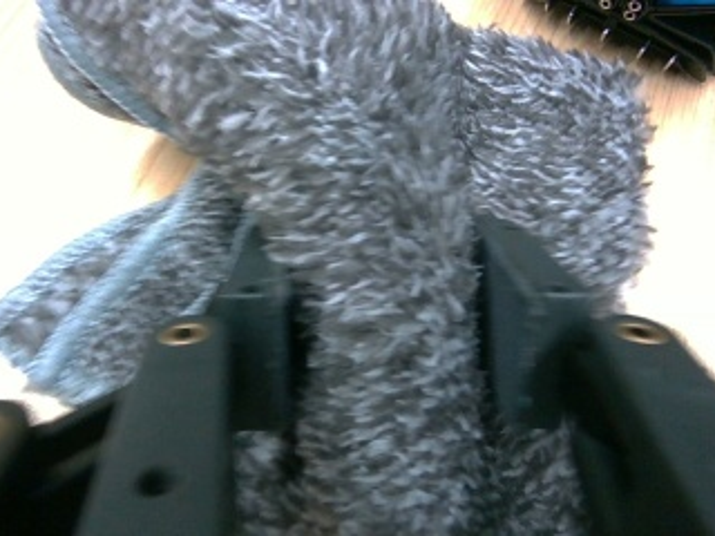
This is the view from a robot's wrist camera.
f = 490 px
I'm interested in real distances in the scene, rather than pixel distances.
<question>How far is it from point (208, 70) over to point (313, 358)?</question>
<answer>5.5 cm</answer>
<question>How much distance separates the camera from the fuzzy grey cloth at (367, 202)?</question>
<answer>8.8 cm</answer>
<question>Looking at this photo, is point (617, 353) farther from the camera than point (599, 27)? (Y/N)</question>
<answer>N</answer>
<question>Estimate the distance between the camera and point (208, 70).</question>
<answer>8.7 cm</answer>
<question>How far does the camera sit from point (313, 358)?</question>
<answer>8.5 cm</answer>
